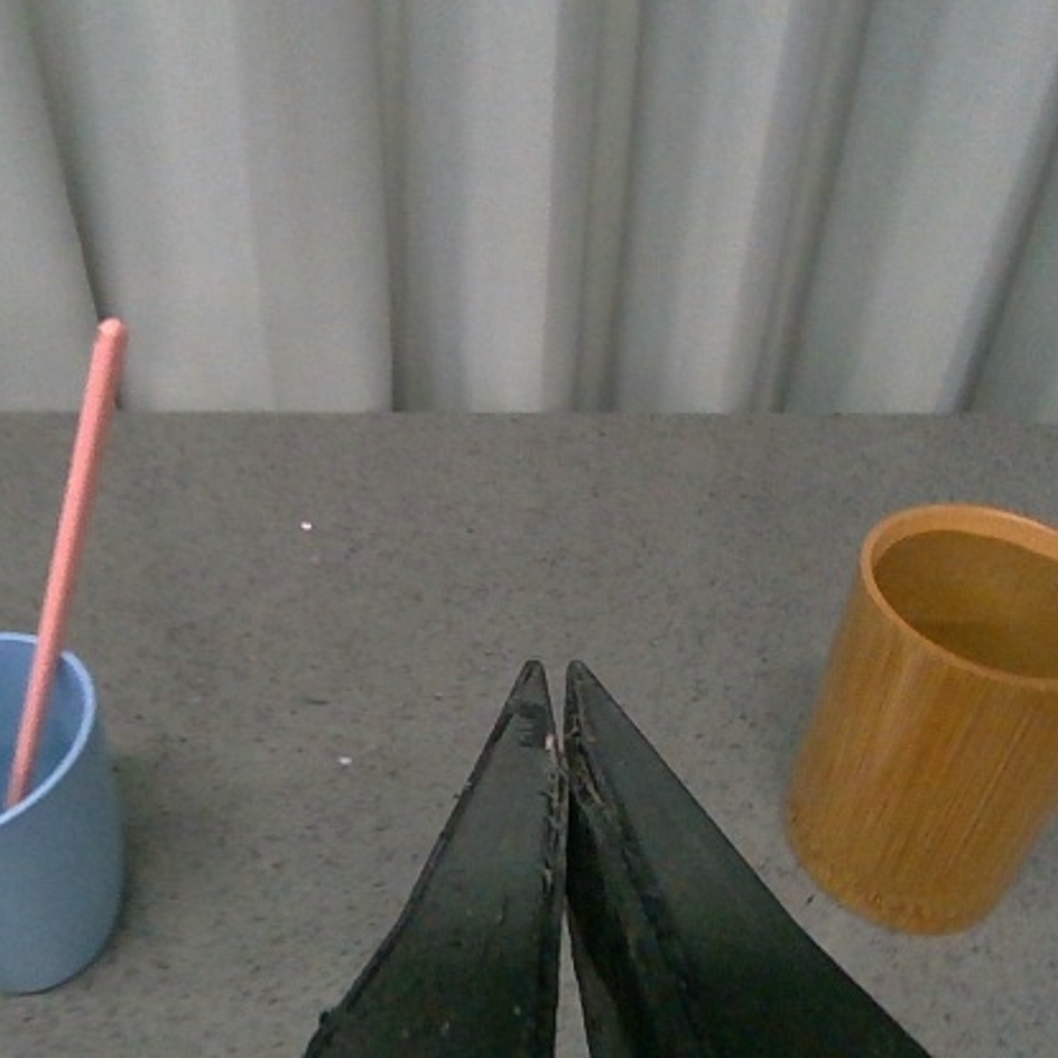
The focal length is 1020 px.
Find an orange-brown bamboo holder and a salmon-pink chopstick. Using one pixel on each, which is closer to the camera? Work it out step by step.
Orange-brown bamboo holder: at (1051, 643), depth ≈ 33.8 cm
Salmon-pink chopstick: at (39, 715), depth ≈ 30.4 cm
Comparison: 30.4 < 33.8
Closer: salmon-pink chopstick
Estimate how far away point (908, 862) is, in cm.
33.3
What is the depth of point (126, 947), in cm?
34.7
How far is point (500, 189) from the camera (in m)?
0.56
